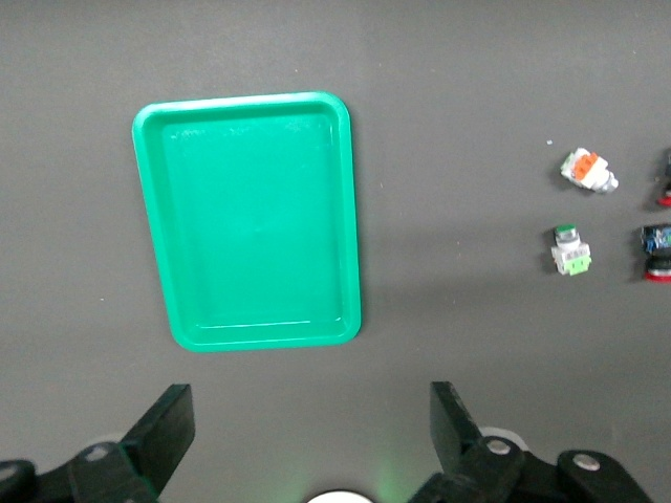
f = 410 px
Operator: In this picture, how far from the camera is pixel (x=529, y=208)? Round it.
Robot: Around 21 inches.
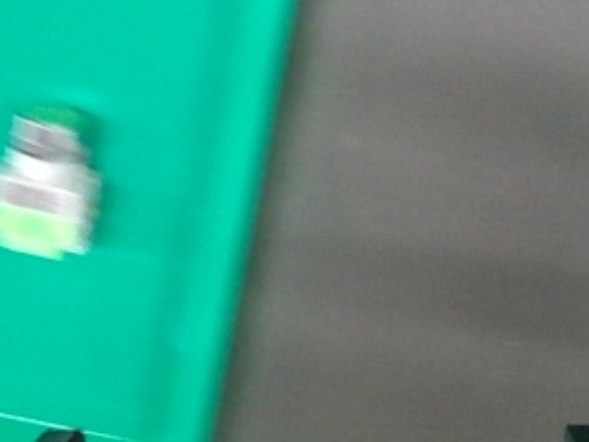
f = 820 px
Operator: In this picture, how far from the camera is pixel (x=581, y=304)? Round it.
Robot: Around 15 inches.
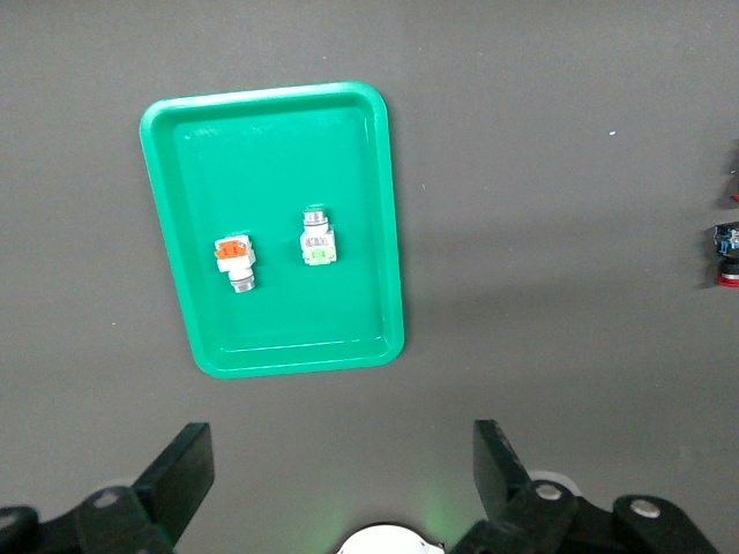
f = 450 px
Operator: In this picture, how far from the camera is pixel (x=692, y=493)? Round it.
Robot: Around 27 inches.
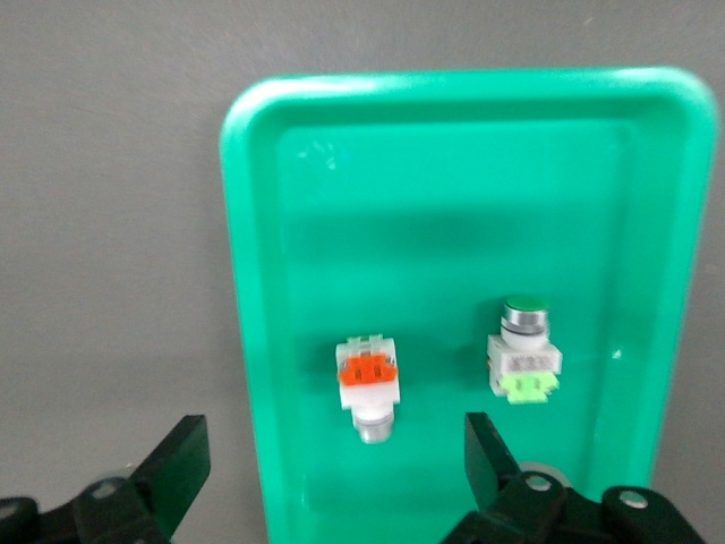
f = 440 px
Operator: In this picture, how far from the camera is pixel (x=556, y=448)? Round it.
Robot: Around 13 inches.
